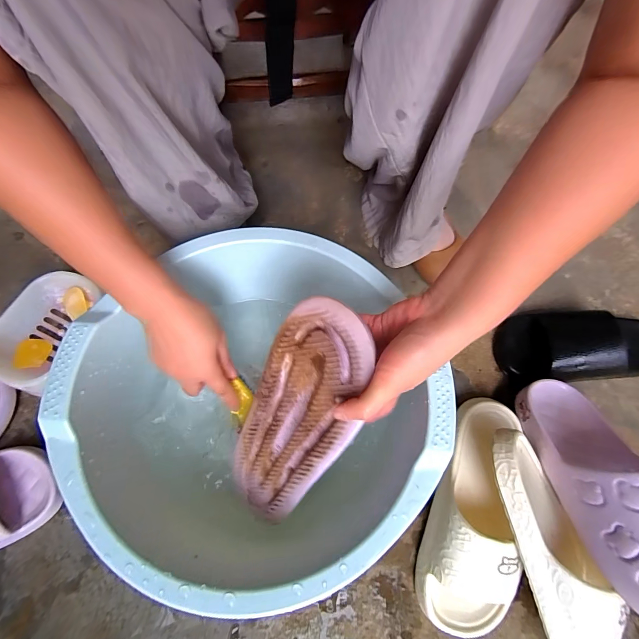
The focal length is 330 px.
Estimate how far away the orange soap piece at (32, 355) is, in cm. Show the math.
Endpoints: (15, 353), (51, 353)
Actual span ~ 4.8 cm
Span in the image = 51 - 15 = 36 px
Distance = focal length * actual span / span in the image = 330 * 4.8 / 36 = 44.0 cm
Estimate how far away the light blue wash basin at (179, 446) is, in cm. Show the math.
Endpoints: (38, 423), (455, 423)
Actual span ~ 46.3 cm
Span in the image = 455 - 38 = 417 px
Distance = focal length * actual span / span in the image = 330 * 46.3 / 417 = 36.6 cm
